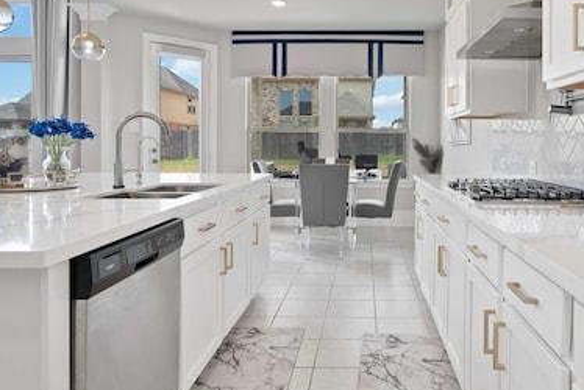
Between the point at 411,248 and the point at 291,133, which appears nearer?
the point at 411,248

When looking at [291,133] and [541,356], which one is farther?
[291,133]

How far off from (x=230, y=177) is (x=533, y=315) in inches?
103

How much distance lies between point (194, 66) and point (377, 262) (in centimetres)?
368

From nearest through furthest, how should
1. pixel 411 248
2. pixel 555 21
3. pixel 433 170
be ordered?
pixel 555 21 → pixel 411 248 → pixel 433 170

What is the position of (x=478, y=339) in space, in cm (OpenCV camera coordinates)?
(68, 52, 170)

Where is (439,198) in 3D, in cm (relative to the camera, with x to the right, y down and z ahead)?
(81, 2, 253)

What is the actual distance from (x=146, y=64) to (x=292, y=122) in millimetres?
1986

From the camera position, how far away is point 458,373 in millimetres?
2069

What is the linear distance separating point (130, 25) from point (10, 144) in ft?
12.5

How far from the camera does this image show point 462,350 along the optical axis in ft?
6.49

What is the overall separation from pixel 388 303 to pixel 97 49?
2.88 m

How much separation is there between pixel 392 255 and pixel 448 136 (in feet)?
5.70

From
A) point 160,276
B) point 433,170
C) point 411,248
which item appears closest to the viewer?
point 160,276

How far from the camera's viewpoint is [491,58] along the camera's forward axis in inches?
99.7

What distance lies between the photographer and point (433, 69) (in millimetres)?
6061

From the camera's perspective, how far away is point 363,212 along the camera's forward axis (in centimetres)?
523

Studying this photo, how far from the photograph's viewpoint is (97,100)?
594 centimetres

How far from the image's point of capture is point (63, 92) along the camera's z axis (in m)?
6.42

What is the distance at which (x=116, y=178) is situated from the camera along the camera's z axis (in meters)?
2.77

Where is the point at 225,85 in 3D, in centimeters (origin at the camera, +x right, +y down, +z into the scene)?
(-87, -152, 658)

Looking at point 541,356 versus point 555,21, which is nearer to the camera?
point 541,356

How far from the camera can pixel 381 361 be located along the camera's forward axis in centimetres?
257
